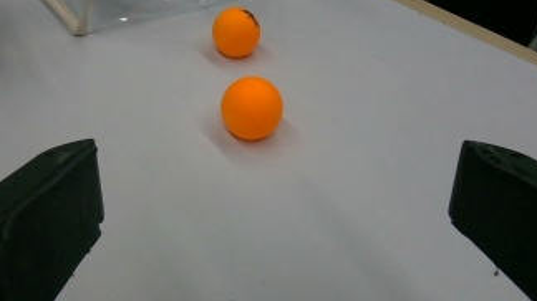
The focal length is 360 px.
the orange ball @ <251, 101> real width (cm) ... 4
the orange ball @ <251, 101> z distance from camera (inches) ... 9
